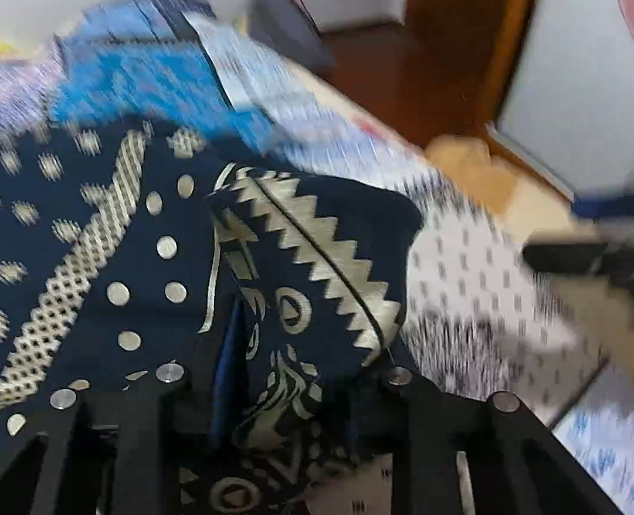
Depth reading at point [568, 32]? Tell me briefly.
The scene depth at point [568, 32] is 66.4 centimeters.
What's the distance from my viewpoint to point [438, 460]? Tell me briefly.
Point [438, 460] is at a depth of 5.7 centimeters.
How far from the camera would you say point [542, 9] is? Tell me briefly.
The depth of point [542, 9] is 68.4 centimeters.
Depth to point [568, 36], please. Tell me briefly.
The image puts point [568, 36] at a depth of 67.0 centimeters.
Say which is nearer to the lens: point [318, 126] or point [375, 111]. Use a full sentence.
Of point [318, 126] and point [375, 111], the shallower in depth is point [318, 126].
